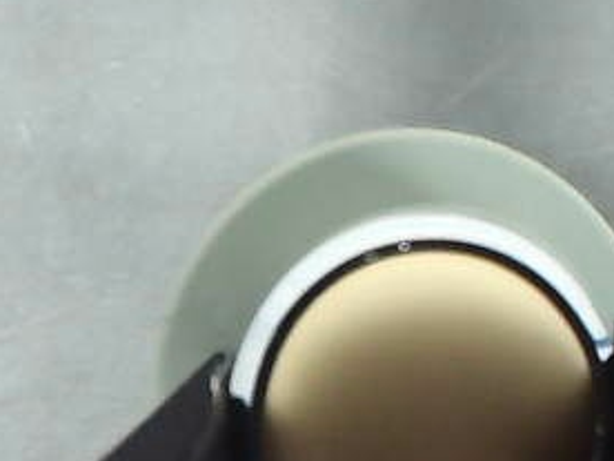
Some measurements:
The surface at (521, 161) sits 6.3 inches from the camera.
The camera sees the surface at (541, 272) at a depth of 4.5 inches.
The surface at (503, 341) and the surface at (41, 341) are 11.4 inches apart.
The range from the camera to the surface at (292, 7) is 14.8 inches.
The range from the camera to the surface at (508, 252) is 4.5 inches.
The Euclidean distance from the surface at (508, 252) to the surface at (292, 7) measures 10.9 inches.
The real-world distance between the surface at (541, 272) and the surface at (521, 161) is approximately 1.9 inches.
